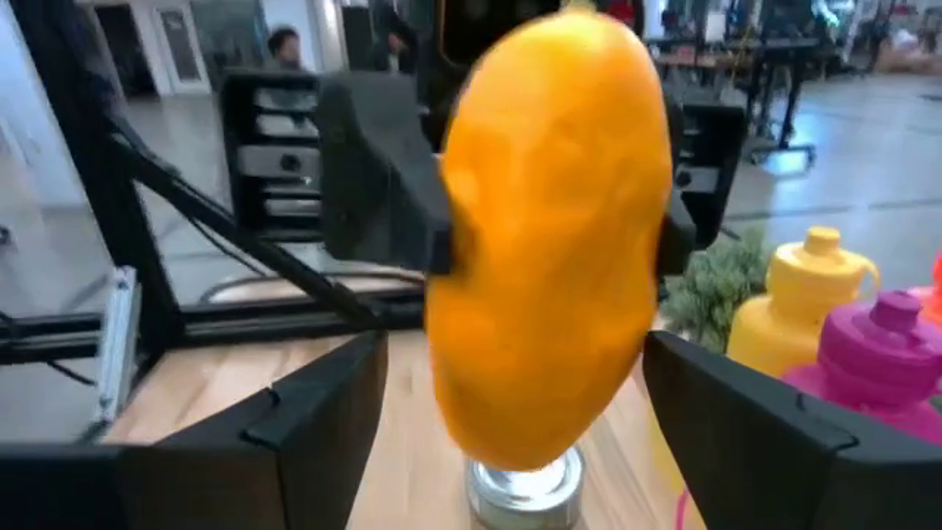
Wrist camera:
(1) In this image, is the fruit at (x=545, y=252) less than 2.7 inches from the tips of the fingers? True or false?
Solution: True
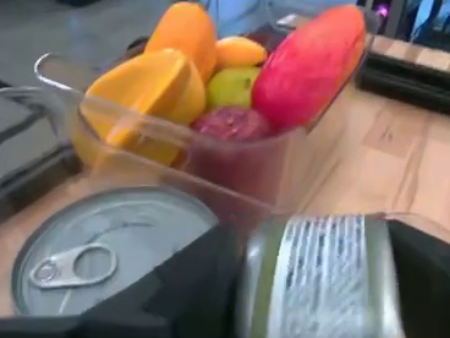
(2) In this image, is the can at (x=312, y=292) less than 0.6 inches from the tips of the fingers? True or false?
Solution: False
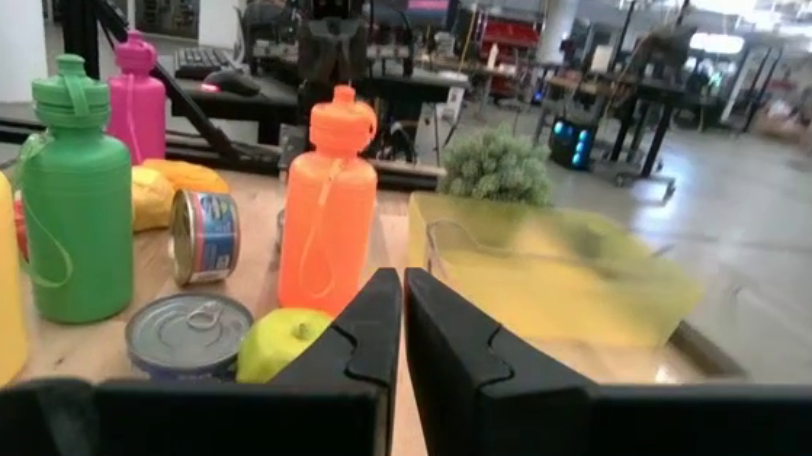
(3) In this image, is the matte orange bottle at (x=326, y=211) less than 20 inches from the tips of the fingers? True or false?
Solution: True
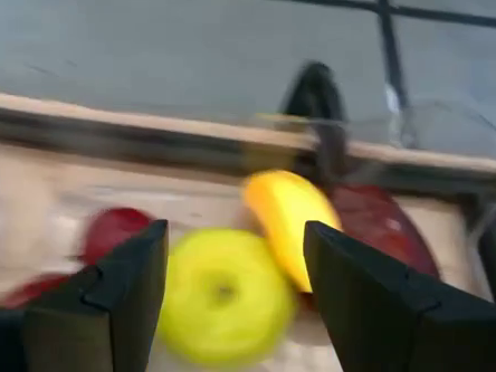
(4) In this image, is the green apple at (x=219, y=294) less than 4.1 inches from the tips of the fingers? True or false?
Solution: True
